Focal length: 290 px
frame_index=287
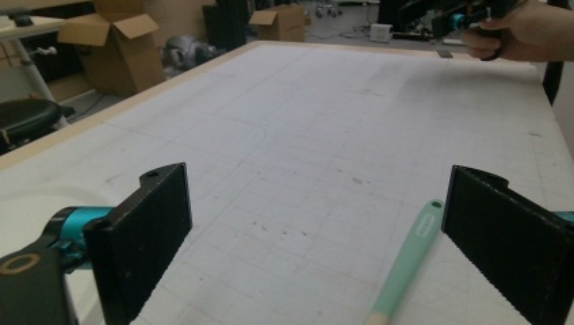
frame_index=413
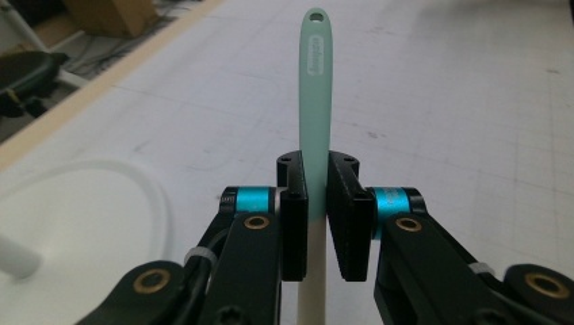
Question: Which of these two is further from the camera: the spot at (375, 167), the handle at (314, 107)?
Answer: The spot at (375, 167)

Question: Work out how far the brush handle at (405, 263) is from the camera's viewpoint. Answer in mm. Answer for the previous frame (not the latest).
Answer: 186 mm

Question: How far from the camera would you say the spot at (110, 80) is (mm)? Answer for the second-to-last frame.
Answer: 2233 mm

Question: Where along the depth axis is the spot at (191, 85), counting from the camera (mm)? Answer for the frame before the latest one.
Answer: 477 mm

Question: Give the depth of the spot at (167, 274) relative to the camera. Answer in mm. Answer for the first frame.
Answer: 192 mm

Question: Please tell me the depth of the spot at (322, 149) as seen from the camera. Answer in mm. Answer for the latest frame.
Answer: 99 mm

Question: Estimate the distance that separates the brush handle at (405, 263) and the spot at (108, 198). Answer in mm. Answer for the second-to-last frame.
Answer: 245 mm

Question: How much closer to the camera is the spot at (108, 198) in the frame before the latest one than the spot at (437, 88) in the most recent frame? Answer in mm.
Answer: 43 mm

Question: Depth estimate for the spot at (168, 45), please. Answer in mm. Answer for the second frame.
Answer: 445 mm

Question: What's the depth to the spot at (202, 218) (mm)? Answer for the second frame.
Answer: 235 mm

